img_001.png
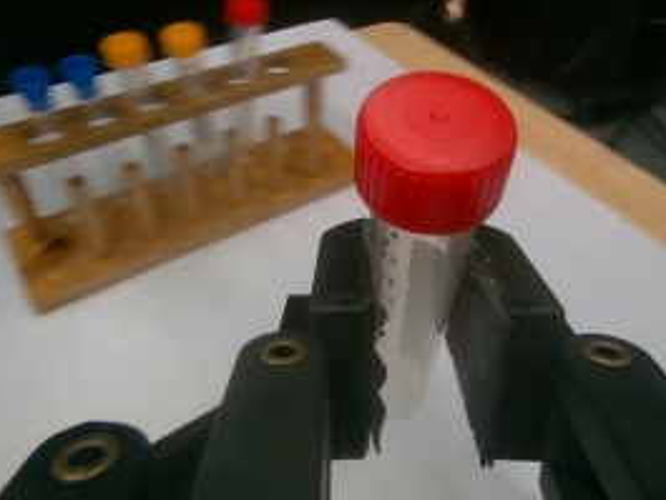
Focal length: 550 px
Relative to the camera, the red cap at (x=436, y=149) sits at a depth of 5.4 centimeters.
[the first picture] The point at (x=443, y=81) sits 6.0 centimeters from the camera.
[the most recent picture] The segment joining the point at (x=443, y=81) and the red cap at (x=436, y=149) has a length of 1.1 centimeters.
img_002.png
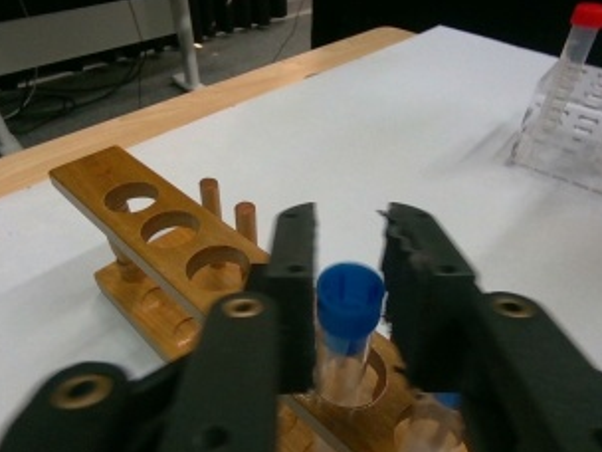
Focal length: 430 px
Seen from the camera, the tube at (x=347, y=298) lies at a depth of 9.2 centimeters.
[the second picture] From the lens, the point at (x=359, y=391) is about 12.0 centimeters away.
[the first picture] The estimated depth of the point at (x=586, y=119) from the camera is 153.1 centimeters.
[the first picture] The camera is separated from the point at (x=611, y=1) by 127.8 centimeters.
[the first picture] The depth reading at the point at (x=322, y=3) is 141.6 centimeters.
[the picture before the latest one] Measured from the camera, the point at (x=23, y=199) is 32.2 centimeters away.
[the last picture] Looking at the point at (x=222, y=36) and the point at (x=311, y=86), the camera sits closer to the point at (x=311, y=86).
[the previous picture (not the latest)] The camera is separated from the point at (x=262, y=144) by 42.1 centimeters.
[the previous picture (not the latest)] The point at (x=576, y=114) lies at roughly 151.9 centimeters from the camera.
